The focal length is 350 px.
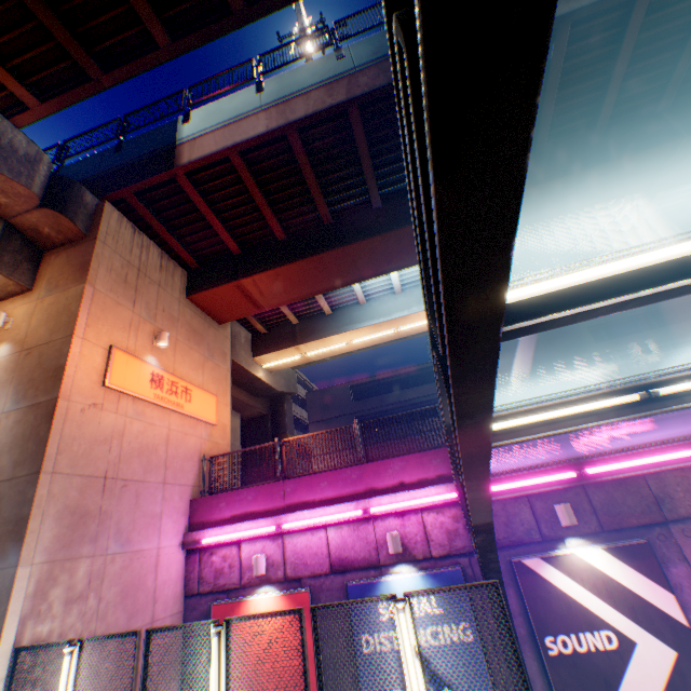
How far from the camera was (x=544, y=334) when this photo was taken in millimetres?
29734

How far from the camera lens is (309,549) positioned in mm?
8602

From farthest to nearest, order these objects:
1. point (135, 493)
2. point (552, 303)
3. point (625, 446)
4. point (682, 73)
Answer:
point (682, 73)
point (135, 493)
point (625, 446)
point (552, 303)

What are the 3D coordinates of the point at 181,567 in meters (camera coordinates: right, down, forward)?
(-4.31, 5.84, 9.10)

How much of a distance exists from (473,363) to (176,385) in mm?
10481

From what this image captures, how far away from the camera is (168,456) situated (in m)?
9.69

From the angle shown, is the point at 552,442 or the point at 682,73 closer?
the point at 552,442

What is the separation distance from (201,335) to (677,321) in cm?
3579

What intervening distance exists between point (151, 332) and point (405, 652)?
9855mm

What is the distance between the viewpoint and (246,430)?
2059 cm

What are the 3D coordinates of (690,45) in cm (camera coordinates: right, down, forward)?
(893, -776, 895)

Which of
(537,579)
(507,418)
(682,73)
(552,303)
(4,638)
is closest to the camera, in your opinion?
(552,303)

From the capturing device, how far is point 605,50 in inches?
354

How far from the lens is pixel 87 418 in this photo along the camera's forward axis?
25.2ft

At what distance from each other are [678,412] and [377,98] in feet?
34.3

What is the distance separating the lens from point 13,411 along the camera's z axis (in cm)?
739

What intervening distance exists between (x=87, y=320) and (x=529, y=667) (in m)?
12.1

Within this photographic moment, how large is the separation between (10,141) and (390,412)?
28.5m

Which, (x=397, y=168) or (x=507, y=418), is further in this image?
(x=397, y=168)

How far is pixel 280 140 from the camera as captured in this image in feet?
32.6

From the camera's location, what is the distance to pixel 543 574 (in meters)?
7.12

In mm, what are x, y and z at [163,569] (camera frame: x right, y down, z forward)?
(-4496, 5537, 8539)

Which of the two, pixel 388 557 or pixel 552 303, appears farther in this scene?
pixel 388 557
